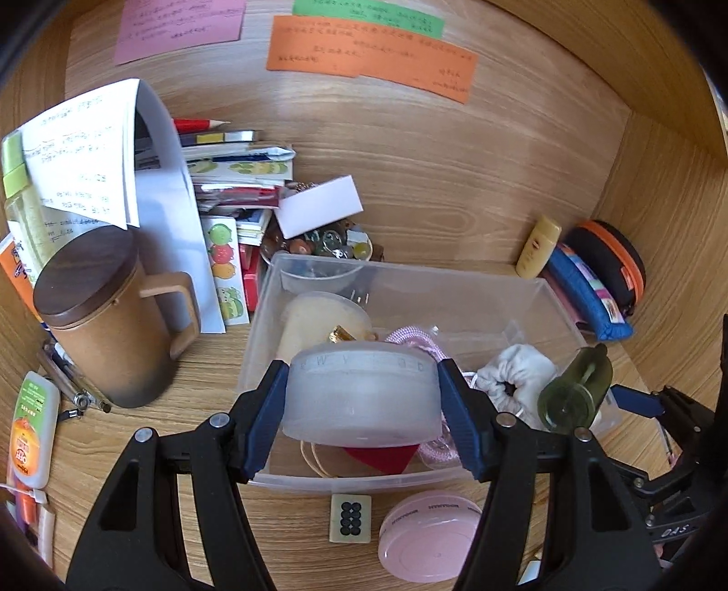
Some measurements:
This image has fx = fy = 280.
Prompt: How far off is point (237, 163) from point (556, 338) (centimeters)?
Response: About 30.6 centimeters.

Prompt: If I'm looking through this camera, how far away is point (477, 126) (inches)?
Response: Close to 10.1 inches.

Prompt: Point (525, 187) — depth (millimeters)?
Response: About 320 millimeters.

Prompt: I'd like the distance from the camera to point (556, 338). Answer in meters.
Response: Around 0.213 meters.

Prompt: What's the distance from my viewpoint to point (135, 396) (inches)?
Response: I'd estimate 5.7 inches.

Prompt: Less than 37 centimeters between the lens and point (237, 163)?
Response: Yes

